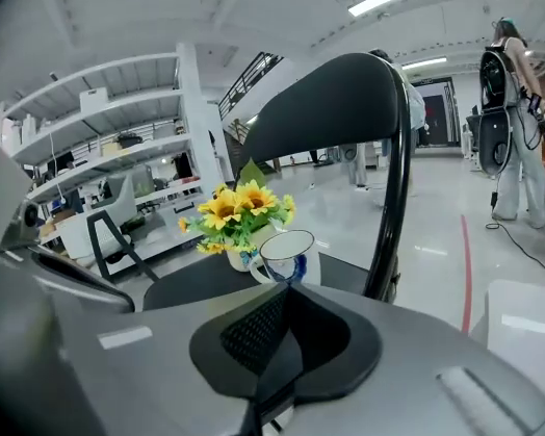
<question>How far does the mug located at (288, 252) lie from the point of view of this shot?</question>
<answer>~0.243 meters</answer>
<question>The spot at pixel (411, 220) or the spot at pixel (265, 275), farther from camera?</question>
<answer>the spot at pixel (411, 220)</answer>
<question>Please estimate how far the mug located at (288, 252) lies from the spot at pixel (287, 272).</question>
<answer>~0.059 meters</answer>
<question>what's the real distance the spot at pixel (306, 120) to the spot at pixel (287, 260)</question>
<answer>~0.236 meters</answer>
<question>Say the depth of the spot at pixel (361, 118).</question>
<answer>~0.153 meters</answer>
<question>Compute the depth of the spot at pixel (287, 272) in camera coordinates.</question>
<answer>~0.185 meters</answer>
